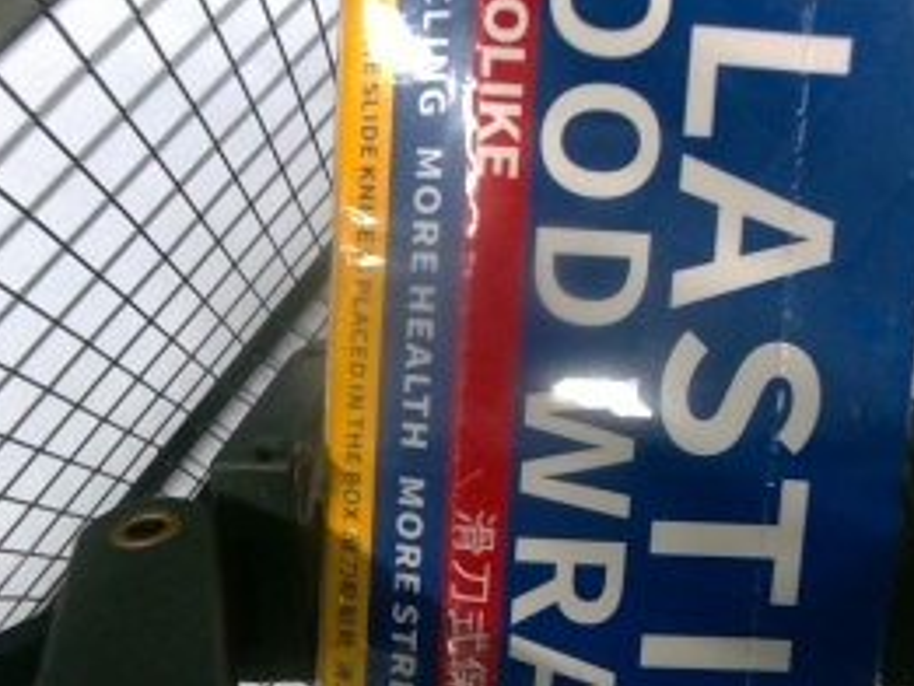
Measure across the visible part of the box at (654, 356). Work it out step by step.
Actual size ~ 4.8 cm
Edge pixels: (330, 349), (912, 363)
Size in pixels = sqrt((912 - 330)**2 + (363 - 349)**2) = 582 px
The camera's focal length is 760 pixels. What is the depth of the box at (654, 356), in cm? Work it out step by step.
Depth = focal length * actual size / size in pixels = 760 * 4.8 / 582 = 6.3 cm
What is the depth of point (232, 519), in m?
0.06
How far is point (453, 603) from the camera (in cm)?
6.3
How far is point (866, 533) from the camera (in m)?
0.06
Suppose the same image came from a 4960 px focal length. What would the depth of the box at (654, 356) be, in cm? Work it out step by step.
Depth = focal length * actual size / size in pixels = 4960 * 4.8 / 582 = 40.9 cm
